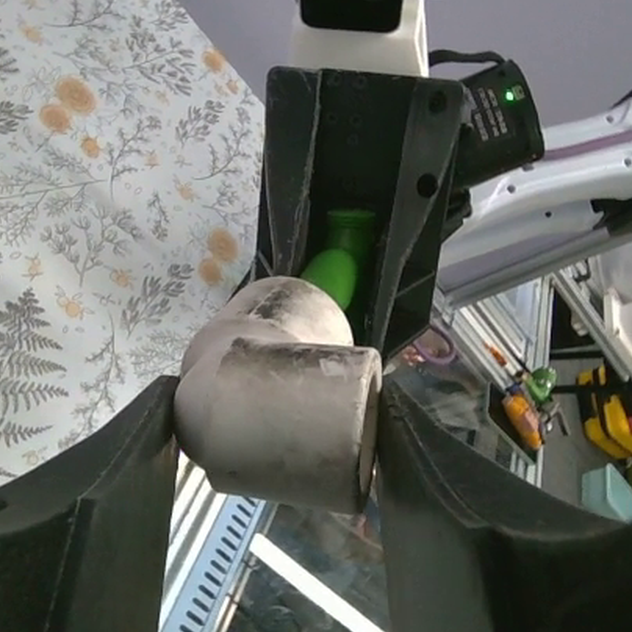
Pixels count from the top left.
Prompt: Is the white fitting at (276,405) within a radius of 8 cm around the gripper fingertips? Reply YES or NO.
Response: YES

